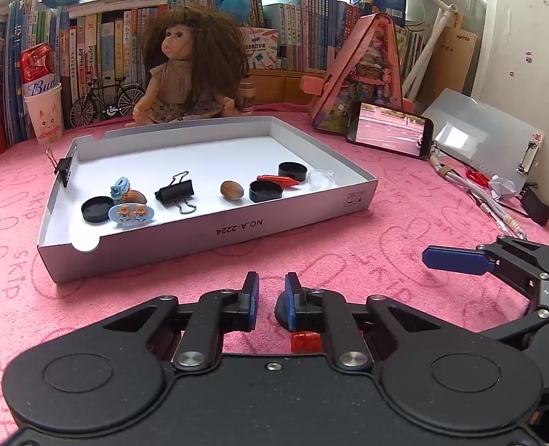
From the camera, how far is the surface at (488, 168)?
(A) 859 millimeters (B) 233 millimeters (C) 447 millimeters

(C) 447 millimeters

From the camera, how far is the surface at (509, 227)?
(A) 291 millimeters (B) 718 millimeters (C) 457 millimeters

(A) 291 millimeters

From the camera, how far is the surface at (66, 44)?
(A) 624 millimeters (B) 333 millimeters

(B) 333 millimeters

From the camera, how far is the surface at (265, 269)?
(A) 96 millimeters (B) 200 millimeters (C) 416 millimeters

(B) 200 millimeters

